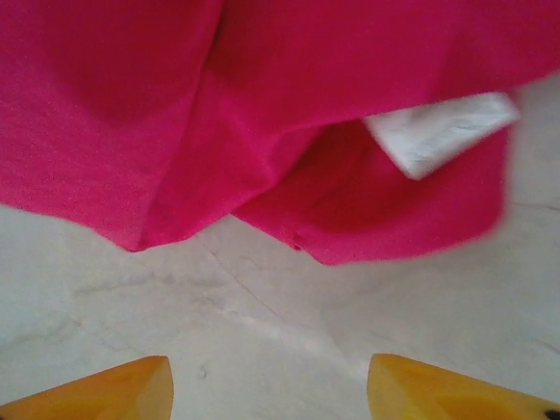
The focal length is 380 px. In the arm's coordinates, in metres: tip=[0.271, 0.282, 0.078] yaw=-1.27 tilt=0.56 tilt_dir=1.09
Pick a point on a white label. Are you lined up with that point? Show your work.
White label: pixel (436, 130)
Where the gripper would land: (335, 306)
Error right in the image ~ 0.037 m
Error up in the image ~ 0.061 m
Image right, in the arm's axes = (cos(yaw), sin(yaw)) = (cos(-1.27), sin(-1.27)) = (0.296, -0.955)
Image up, in the arm's axes = (-sin(yaw), cos(yaw)) = (0.955, 0.296)
Move = error right * image right + error up * image up = 0.037 * (0.296, -0.955) + 0.061 * (0.955, 0.296) = (0.069, -0.017) m
Goal = tip + move = (0.271, 0.282) + (0.069, -0.017) = (0.340, 0.265) m
Length of the move = sqrt(0.069**2 + (-0.017)**2) = 0.071 m
Lined up (within 0.02 m)? 0.071 >= 0.02, so no
